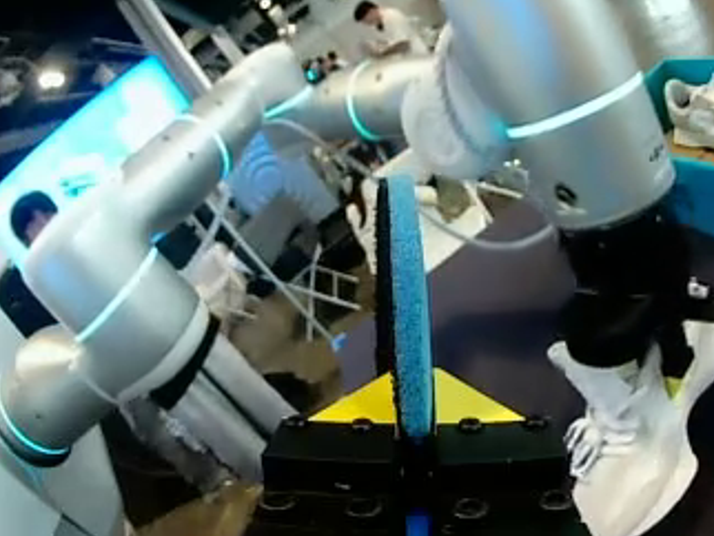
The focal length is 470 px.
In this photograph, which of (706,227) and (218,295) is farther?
(218,295)

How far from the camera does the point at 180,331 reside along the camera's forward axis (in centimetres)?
40.9

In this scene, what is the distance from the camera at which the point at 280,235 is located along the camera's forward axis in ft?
10.288

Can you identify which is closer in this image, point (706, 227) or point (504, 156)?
point (504, 156)

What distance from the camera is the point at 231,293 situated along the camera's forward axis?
4.419 metres

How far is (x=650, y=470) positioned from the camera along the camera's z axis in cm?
30.8

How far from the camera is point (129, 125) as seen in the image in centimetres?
169.4

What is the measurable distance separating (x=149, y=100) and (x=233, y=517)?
2.017m

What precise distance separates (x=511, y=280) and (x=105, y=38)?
23.344ft

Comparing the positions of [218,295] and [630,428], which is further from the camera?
[218,295]

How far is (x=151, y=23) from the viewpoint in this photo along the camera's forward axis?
5.792m

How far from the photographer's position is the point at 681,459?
307mm

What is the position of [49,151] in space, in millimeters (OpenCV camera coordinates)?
(-1268, -411, 1561)

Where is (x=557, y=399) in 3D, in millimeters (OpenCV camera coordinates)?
(260, 184, 567)

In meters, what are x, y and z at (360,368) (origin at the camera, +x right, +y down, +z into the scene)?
(0.004, 0.210, 0.955)

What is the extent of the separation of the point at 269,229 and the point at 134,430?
1.596 m

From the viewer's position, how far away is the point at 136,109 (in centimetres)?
169.5

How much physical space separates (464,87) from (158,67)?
72.59 inches

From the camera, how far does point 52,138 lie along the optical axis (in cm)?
155.4

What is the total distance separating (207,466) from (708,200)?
2.660m

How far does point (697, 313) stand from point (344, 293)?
3.070m

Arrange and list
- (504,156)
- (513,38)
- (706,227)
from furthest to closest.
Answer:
(706,227) → (504,156) → (513,38)

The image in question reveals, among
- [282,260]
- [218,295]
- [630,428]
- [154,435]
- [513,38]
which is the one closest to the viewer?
[513,38]
